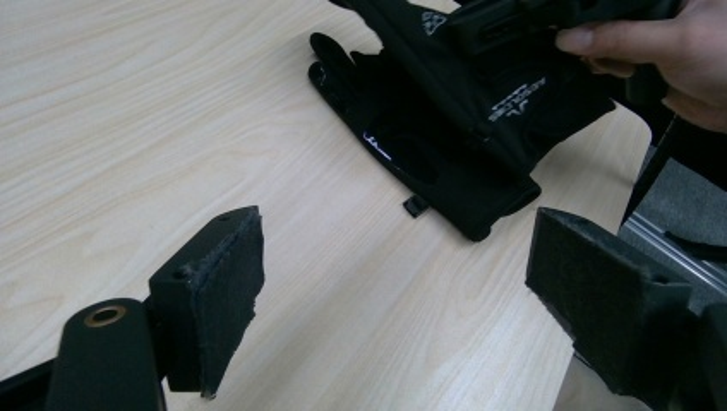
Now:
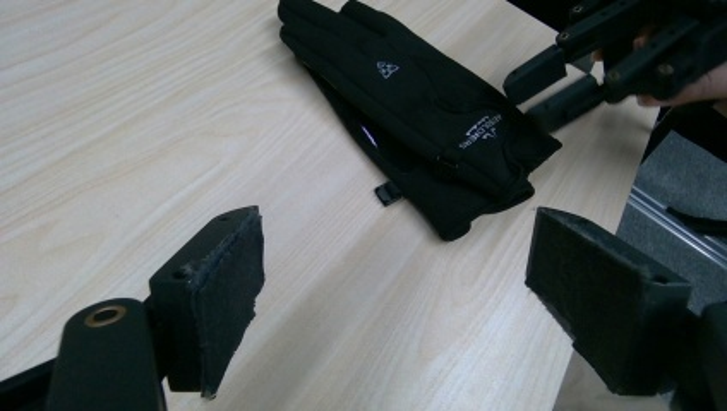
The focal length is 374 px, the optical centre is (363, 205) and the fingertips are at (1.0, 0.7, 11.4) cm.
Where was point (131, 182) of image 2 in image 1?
[163, 195]
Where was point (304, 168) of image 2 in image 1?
[323, 185]
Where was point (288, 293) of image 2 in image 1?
[306, 302]
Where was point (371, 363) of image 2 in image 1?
[382, 368]
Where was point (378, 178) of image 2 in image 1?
[404, 193]
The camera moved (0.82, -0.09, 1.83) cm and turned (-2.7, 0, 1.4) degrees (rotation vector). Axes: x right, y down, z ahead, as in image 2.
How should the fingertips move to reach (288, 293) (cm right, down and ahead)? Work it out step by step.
Same point in image 1: (306, 302)
Lens distortion: small
Without the rotation = (306, 302) rotated by (2.7, 0, -1.4) degrees = (309, 285)
Parallax in x = 309 − 288 = 21 px
Pixels from centre = 309 − 363 = -54 px
Depth = (focal length × move right − pixels from centre × move ahead) / parallax = (374 × 0.82 − (-54) × 1.83) / 21 = (306.68 − (-98.82)) / 21 = 405.5 / 21 = 19.3 cm
Right of the camera = (x − centre x) × depth / focal length = (288 − 363) × 19.3 / 374 = -3.9 cm
Down from the camera = (y − centre y) × depth / focal length = (293 − 205) × 19.3 / 374 = 4.5 cm
From the fingertips = (right, down, depth) − fingertips = (-3.9, 4.5, 19.3) − (1.0, 0.7, 11.4) = (-4.9, 3.8, 7.9) cm
Would the fingertips close on that exact spot? no
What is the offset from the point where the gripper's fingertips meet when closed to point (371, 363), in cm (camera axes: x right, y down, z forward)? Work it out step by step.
Same point in image 1: (382, 368)
Lens distortion: small
Without the rotation = (382, 368) rotated by (2.7, 0, -1.4) degrees = (385, 347)
Parallax in y = 347 − 363 = -16 px
Pixels from centre = 347 − 205 = 142 px
Depth = (focal length × move down − pixels from centre × move ahead) / parallax = (374 × (-0.09) − 142 × 1.83) / (-16) = (-33.66 − 259.86) / (-16) = -293.52 / (-16) = 18.3 cm
Right of the camera = (x − centre x) × depth / focal length = (371 − 363) × 18.3 / 374 = 0.4 cm
Down from the camera = (y − centre y) × depth / focal length = (363 − 205) × 18.3 / 374 = 7.7 cm
From the fingertips = (right, down, depth) − fingertips = (0.4, 7.7, 18.3) − (1.0, 0.7, 11.4) = (-0.6, 7.0, 6.9) cm
Would the fingertips close on that exact spot? no
